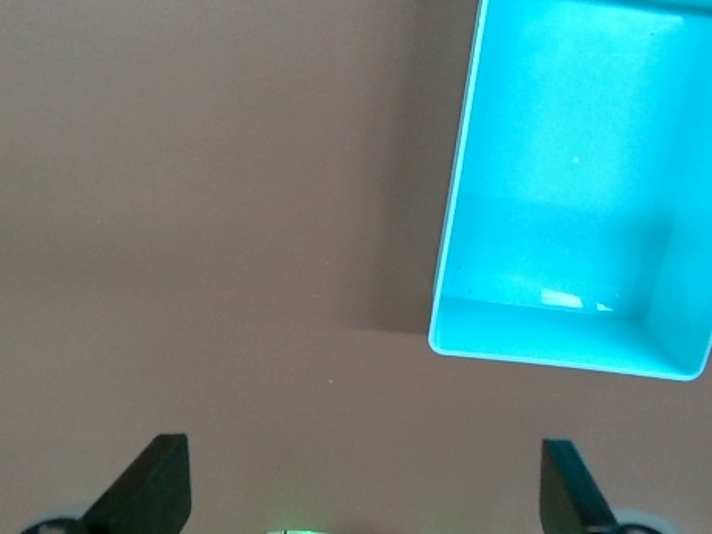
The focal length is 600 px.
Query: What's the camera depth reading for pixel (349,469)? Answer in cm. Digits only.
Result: 67.1
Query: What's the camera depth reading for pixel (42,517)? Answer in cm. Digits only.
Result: 71.5
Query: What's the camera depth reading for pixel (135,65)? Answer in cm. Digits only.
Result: 53.8
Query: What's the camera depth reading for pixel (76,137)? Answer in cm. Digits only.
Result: 56.3
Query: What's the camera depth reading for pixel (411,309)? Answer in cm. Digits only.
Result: 60.1
